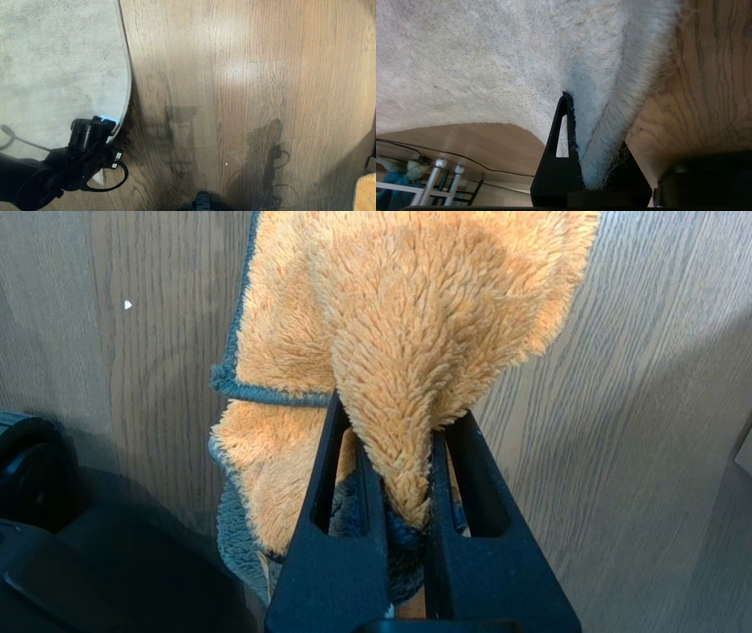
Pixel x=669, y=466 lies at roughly 47.3 centimetres from the camera.
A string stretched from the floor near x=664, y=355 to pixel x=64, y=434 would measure 57.6 centimetres.
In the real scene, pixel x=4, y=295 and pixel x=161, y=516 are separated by 26.6 centimetres, point to point.
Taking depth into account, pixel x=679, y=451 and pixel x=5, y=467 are 61.4 centimetres apart.
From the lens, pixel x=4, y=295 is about 42.4 centimetres away.
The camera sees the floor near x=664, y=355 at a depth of 42.5 centimetres.
